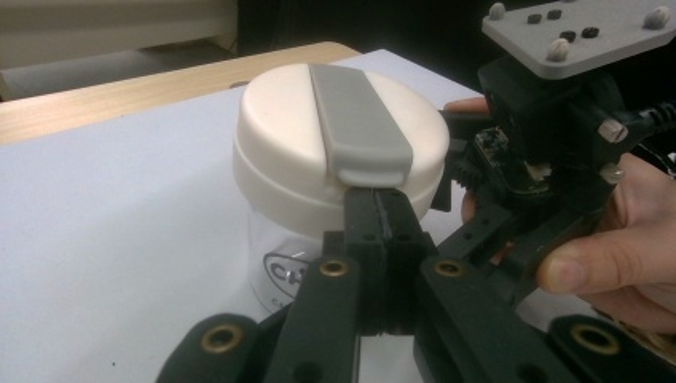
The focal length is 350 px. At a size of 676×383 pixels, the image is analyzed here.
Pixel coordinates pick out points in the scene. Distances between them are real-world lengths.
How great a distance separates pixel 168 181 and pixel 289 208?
0.186 meters

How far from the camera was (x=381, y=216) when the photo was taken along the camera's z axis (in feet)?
0.280

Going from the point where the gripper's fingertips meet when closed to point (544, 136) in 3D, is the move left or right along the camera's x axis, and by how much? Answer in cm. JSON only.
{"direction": "right", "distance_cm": 6.3}

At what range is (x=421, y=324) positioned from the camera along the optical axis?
77mm

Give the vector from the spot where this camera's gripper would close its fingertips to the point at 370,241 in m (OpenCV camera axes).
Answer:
(-0.002, 0.004, -0.037)

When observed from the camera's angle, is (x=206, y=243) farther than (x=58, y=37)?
No

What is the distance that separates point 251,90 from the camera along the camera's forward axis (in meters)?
0.110

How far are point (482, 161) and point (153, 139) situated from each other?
0.250 meters

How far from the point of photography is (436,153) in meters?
0.103

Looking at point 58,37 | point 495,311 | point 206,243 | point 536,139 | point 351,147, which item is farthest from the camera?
point 58,37

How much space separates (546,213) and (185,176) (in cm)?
22.9

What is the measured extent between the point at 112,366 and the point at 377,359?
4.92 inches

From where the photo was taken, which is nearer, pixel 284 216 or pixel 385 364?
pixel 284 216

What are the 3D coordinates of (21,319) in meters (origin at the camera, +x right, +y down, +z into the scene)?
(-0.150, 0.060, 0.163)

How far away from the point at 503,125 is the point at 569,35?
0.134 ft

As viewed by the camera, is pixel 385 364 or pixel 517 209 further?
pixel 385 364

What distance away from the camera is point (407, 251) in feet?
0.254

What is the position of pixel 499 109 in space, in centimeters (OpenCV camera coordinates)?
(6.4, -3.2, 13.6)

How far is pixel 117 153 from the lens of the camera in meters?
0.259

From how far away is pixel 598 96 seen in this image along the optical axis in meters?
0.109

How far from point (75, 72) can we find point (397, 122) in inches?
79.80

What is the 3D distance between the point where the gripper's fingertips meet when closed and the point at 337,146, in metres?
0.032

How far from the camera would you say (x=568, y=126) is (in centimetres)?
11.5

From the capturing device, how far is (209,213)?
0.233 meters

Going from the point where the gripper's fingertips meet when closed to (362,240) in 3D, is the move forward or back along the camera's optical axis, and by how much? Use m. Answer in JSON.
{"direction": "back", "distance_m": 0.037}

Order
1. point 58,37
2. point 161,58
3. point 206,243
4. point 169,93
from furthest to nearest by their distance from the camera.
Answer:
1. point 161,58
2. point 58,37
3. point 169,93
4. point 206,243

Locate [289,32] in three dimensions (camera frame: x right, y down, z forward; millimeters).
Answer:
(-197, -642, 1393)
